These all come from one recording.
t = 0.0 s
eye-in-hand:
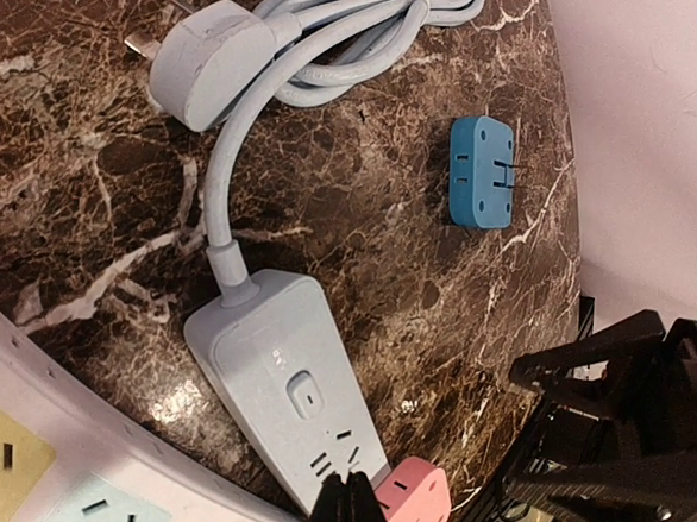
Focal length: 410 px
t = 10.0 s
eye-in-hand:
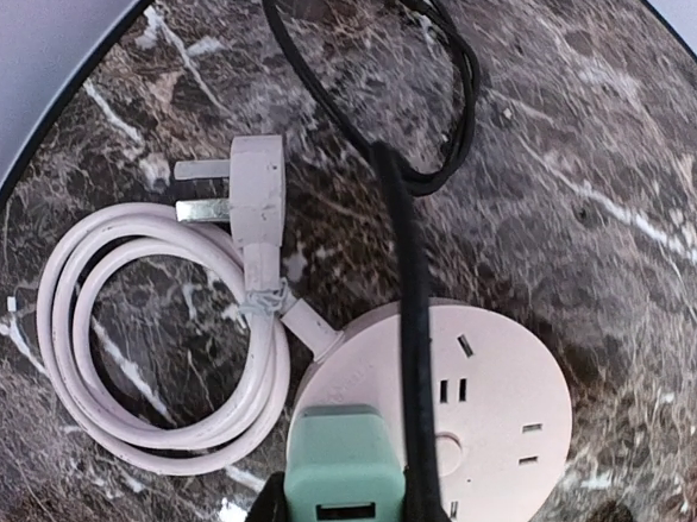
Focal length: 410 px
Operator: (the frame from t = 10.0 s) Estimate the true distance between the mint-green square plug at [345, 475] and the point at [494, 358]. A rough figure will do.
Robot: The vector from the mint-green square plug at [345, 475] to the point at [494, 358] has a length of 0.07 meters.
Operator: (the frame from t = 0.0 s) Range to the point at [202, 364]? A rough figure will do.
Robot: The point at [202, 364] appears at a camera distance of 0.12 meters.
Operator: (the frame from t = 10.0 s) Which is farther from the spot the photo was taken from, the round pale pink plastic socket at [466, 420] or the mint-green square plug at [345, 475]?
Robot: Depth comparison of the round pale pink plastic socket at [466, 420] and the mint-green square plug at [345, 475]: the farther is the round pale pink plastic socket.
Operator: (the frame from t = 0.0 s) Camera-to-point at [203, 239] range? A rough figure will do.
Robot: The distance between the camera and the point at [203, 239] comes out to 0.13 meters.
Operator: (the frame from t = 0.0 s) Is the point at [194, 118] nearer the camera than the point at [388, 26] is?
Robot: Yep
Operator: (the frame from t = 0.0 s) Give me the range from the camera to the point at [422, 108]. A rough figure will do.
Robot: The range from the camera to the point at [422, 108] is 0.20 meters.
